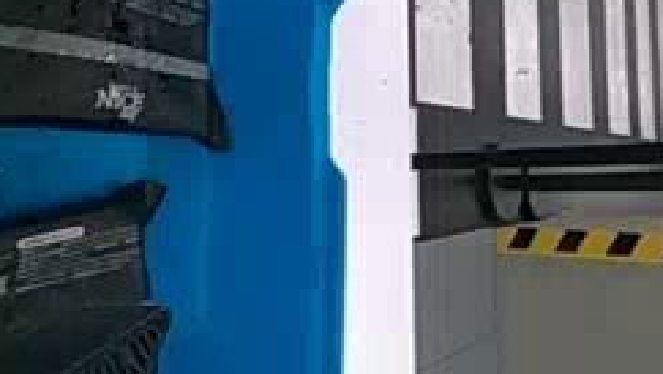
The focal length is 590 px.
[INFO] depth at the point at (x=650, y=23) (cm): 475
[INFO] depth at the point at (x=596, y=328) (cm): 209
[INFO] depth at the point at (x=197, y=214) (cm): 30
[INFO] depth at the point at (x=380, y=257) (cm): 44
